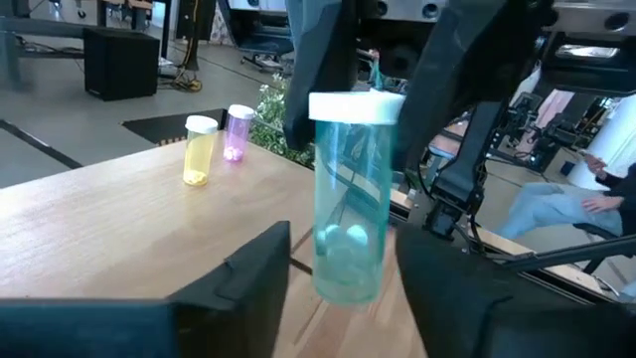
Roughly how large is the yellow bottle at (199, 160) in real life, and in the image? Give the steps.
Actual span ≈ 6.5 cm
Opposite edges: (198, 185), (202, 117)
Span in the image = sqrt((202 - 198)^2 + (185 - 117)^2) = 68 px
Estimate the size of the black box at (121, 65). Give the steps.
Actual span ≈ 58.8 cm
Opposite edges: (121, 30), (121, 98)
Span in the image = 98 - 30 = 68 px
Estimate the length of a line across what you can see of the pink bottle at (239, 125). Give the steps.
Actual span ≈ 6.4 cm
Opposite edges: (235, 161), (242, 105)
Span in the image = sqrt((242 - 235)^2 + (161 - 105)^2) = 56 px
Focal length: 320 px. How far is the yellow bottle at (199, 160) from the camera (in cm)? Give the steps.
Depth = focal length * actual span / span in the image = 320 * 6.5 / 68 = 30.6 cm
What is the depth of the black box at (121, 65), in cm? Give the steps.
Depth = focal length * actual span / span in the image = 320 * 58.8 / 68 = 276.7 cm
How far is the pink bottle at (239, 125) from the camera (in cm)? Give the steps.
Depth = focal length * actual span / span in the image = 320 * 6.4 / 56 = 36.6 cm
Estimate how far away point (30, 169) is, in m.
1.750
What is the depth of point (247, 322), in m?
0.061
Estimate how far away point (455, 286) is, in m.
0.070
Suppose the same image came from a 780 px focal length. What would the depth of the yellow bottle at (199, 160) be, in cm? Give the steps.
Depth = focal length * actual span / span in the image = 780 * 6.5 / 68 = 74.6 cm
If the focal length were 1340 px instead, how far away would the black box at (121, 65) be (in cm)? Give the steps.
Depth = focal length * actual span / span in the image = 1340 * 58.8 / 68 = 1158.7 cm
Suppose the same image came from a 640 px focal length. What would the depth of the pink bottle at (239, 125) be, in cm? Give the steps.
Depth = focal length * actual span / span in the image = 640 * 6.4 / 56 = 73.1 cm
